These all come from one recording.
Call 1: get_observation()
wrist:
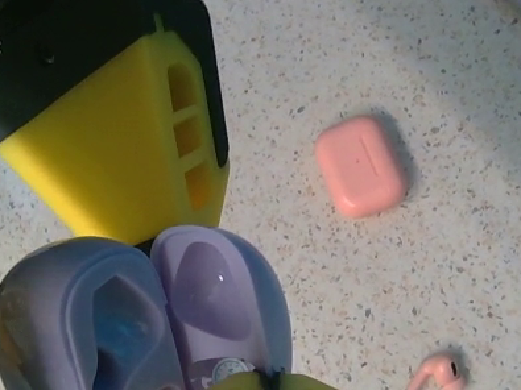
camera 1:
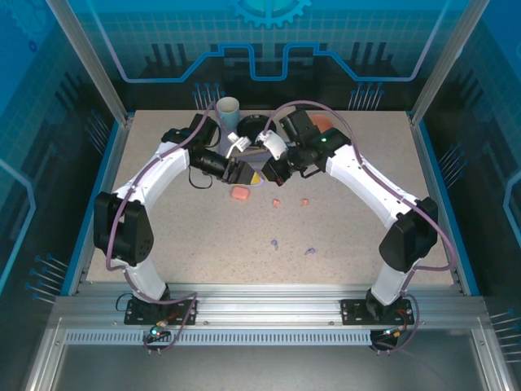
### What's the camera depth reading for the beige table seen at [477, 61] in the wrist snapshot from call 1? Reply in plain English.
The camera is 31.9 centimeters from the beige table seen at [477, 61] in the wrist snapshot from call 1.

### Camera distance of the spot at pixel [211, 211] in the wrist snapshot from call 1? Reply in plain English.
I'd say 12.6 centimeters.

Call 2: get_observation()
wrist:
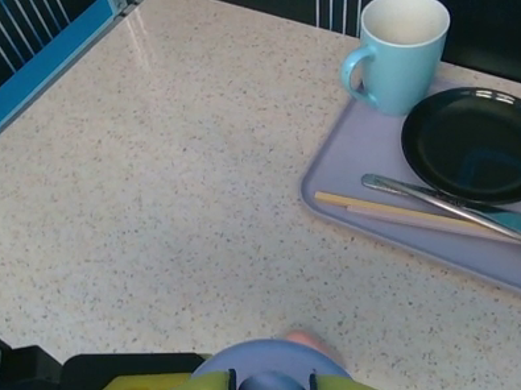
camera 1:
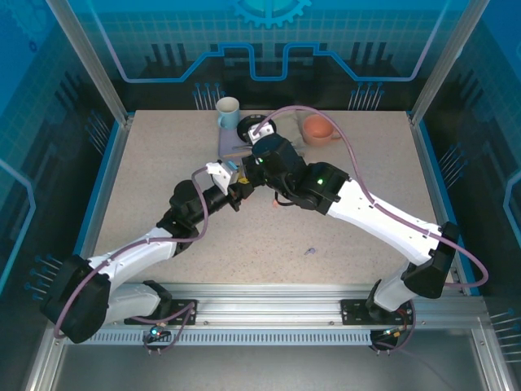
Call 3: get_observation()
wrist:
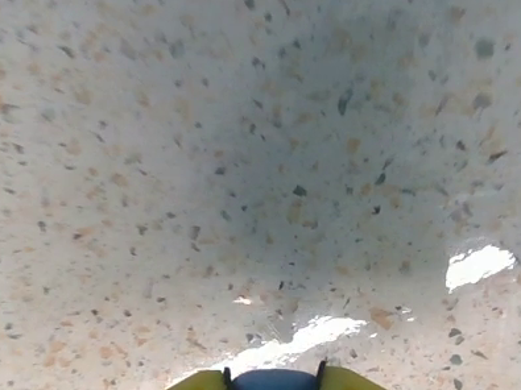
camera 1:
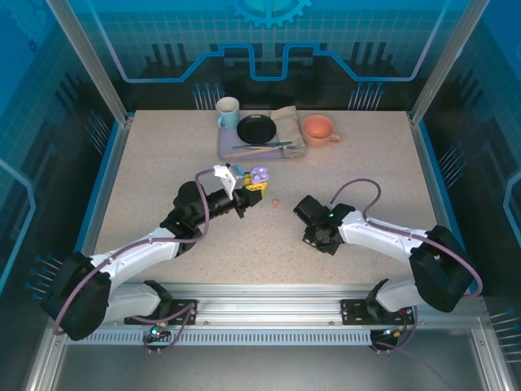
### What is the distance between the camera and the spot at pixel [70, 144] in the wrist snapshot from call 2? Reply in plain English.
It's about 59.6 centimeters away.

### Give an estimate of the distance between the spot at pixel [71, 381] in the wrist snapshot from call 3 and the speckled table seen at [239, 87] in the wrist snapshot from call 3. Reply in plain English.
My estimate is 8.7 centimeters.

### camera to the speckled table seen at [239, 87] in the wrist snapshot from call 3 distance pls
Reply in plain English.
Its depth is about 10.9 centimeters.

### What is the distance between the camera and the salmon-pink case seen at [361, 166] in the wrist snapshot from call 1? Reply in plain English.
The salmon-pink case seen at [361, 166] in the wrist snapshot from call 1 sits about 30.0 centimeters away.

